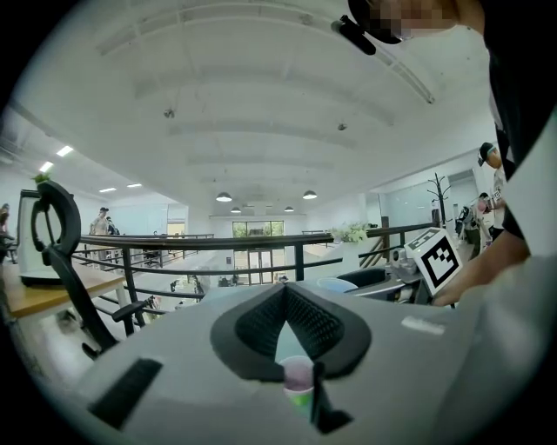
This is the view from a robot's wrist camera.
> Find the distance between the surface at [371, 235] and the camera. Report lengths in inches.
about 44.6 in
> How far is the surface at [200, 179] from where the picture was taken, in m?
about 4.819 m
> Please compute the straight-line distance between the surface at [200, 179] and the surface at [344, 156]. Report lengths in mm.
about 5691 mm
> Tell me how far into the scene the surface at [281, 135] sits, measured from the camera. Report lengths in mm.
about 3221 mm
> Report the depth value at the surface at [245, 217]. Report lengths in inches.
about 254.2 in
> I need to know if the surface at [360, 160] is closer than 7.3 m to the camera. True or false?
true
